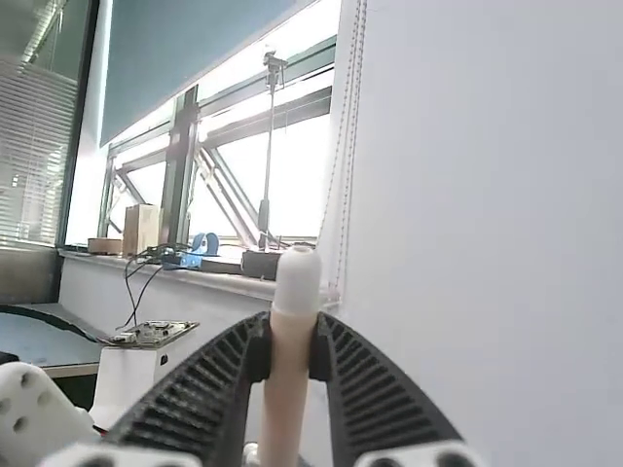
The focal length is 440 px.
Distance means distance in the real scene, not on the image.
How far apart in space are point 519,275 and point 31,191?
2617 mm

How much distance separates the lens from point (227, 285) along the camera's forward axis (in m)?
0.881

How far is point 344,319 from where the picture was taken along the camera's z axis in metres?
0.671

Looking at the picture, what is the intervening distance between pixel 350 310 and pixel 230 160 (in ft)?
3.112

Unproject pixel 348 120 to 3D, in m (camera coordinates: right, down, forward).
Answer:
(0.046, -0.196, 0.754)

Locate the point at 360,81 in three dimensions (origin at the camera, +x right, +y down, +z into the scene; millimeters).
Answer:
(67, -259, 744)

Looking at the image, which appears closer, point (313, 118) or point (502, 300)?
point (502, 300)

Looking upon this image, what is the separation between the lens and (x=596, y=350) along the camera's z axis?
0.417 m

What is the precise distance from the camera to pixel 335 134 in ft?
2.532

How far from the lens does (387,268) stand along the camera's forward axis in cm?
62.5

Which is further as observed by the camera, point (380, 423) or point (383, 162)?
point (383, 162)

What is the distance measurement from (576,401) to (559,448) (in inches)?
1.93

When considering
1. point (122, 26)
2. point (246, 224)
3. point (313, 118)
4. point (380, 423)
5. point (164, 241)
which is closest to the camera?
point (380, 423)

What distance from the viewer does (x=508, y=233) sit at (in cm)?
50.4

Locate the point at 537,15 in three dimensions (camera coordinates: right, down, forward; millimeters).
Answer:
(261, -263, 529)

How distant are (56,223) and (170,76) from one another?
141.5 cm

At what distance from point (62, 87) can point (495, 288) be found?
2.690 meters

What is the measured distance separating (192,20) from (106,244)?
920mm

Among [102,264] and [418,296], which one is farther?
[102,264]

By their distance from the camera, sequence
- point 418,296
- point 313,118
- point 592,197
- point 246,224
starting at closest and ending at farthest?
point 592,197
point 418,296
point 313,118
point 246,224

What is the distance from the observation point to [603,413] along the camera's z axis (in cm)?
40.2

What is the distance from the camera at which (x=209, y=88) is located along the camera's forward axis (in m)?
1.600

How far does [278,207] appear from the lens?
1099 millimetres
